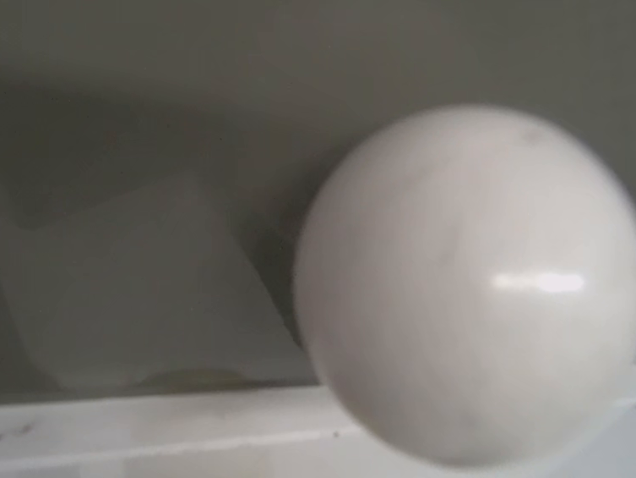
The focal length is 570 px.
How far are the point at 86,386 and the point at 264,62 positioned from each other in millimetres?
41

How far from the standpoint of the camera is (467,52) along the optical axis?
52 mm

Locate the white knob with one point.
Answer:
[473,283]

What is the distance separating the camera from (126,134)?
44 millimetres

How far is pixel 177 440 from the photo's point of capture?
0.078 metres

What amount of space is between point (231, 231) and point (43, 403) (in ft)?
0.102

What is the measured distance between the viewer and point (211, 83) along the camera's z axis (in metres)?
0.044

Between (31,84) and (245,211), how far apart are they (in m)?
0.022

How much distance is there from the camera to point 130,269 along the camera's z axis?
0.053m

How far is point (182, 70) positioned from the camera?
0.140ft

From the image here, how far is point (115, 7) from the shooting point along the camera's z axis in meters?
0.039

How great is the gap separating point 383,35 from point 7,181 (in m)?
0.033

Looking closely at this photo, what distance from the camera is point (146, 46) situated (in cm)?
4.1

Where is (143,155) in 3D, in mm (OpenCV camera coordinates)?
(-14, -6, 45)

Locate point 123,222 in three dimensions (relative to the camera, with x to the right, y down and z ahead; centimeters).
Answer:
(-1.7, -0.1, 4.9)

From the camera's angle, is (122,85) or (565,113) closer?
(122,85)

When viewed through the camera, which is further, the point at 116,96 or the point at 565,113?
the point at 565,113
